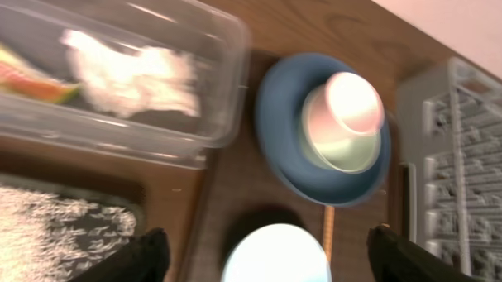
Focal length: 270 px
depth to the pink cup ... 32 cm
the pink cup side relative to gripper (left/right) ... right
